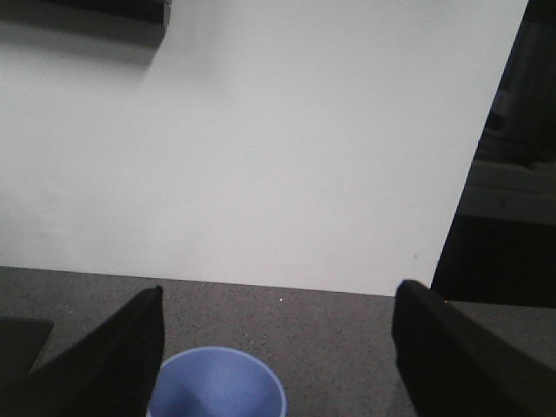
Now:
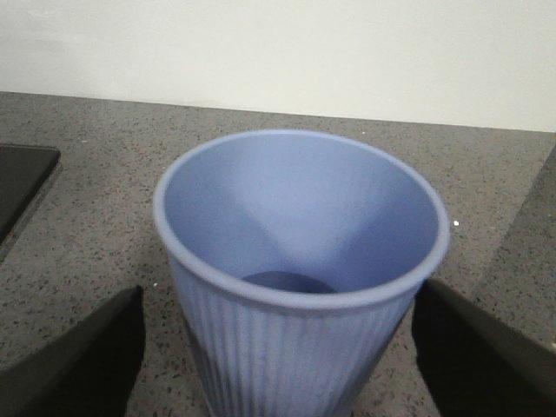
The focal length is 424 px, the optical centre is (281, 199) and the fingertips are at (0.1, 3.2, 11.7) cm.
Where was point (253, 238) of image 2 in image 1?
[198, 409]
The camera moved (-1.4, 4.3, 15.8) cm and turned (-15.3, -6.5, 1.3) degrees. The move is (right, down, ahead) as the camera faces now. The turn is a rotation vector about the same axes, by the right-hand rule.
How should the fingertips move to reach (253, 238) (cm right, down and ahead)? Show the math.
In image 1: (198, 409)
Lens distortion: too large to triangulate
Depth ≈ 16.9 cm
Right of the camera = (x - centre x) × depth / focal length = (253 - 281) × 16.9 / 424 = -1.1 cm
Down from the camera = (y - centre y) × depth / focal length = (238 - 199) × 16.9 / 424 = 1.6 cm
Offset = (right, down, depth) - fingertips = (-1.1, 1.6, 16.9) - (0.1, 3.2, 11.7) = (-1.2, -1.6, 5.2) cm
Between the fingers? no
